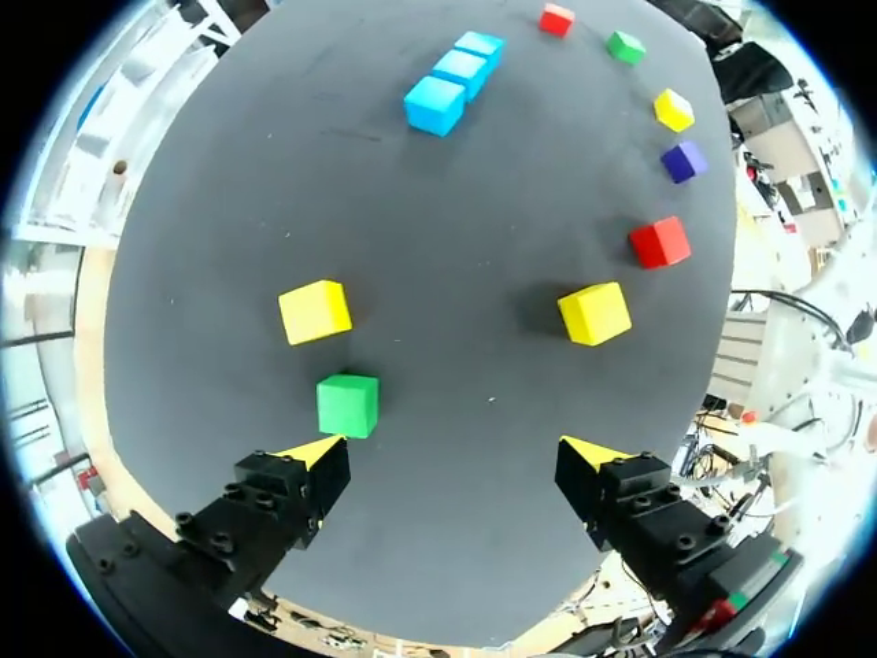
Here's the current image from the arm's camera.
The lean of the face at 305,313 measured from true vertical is 89°.
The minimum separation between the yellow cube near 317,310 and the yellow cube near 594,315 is 126 mm.
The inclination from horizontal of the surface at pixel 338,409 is 2°.
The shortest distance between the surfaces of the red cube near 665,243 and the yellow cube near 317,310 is 200 mm.
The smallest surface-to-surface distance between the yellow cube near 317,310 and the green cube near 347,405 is 23 mm.
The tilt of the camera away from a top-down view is 2°.
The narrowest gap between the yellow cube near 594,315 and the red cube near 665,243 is 47 mm.
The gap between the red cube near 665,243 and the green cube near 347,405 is 201 mm.
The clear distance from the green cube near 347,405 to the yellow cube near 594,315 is 120 mm.
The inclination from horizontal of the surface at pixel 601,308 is 2°.
